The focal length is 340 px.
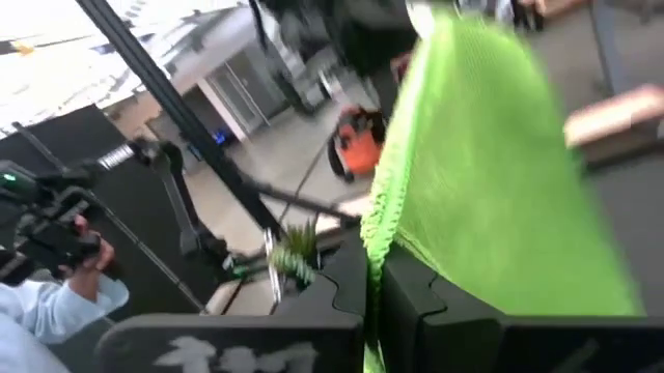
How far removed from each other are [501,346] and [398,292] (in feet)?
0.11

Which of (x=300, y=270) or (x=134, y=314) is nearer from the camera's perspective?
(x=300, y=270)

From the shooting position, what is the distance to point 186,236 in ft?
2.78

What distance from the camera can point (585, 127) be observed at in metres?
0.62

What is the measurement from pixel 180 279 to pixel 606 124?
8.573 feet

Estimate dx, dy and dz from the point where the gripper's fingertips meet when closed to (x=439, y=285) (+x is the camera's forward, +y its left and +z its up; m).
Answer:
(-0.041, -0.011, -0.001)

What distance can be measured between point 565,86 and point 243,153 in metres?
4.14

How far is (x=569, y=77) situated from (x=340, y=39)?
286.6cm

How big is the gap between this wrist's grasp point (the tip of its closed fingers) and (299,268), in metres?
0.56

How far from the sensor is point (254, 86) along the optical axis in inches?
198.37

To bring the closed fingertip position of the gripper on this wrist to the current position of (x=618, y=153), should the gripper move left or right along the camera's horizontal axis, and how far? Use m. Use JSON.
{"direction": "right", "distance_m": 0.429}

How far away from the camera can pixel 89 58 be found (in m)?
3.22

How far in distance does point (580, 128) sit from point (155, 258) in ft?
8.26

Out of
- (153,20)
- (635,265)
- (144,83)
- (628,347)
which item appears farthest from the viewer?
(153,20)

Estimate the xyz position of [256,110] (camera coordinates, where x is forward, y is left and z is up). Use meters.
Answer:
(5.139, 1.171, 1.202)

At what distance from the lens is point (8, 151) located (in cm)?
185.2

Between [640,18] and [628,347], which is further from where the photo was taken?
[640,18]

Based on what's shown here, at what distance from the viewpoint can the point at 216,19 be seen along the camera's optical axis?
458.5 cm

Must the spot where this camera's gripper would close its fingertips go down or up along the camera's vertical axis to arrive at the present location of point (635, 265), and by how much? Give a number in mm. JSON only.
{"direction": "down", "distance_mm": 69}

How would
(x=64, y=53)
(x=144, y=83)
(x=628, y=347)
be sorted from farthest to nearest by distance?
(x=64, y=53) → (x=144, y=83) → (x=628, y=347)

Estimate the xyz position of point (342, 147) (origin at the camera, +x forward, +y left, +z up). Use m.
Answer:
(2.735, -0.079, 0.334)

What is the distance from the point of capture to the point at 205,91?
16.134 feet

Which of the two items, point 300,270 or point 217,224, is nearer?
point 300,270

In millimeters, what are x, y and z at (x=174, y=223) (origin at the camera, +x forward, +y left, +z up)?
(2567, 1217, -266)

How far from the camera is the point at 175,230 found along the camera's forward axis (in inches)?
100.84

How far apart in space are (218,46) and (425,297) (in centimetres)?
534.6

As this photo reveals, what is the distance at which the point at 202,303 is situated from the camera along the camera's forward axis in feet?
8.49
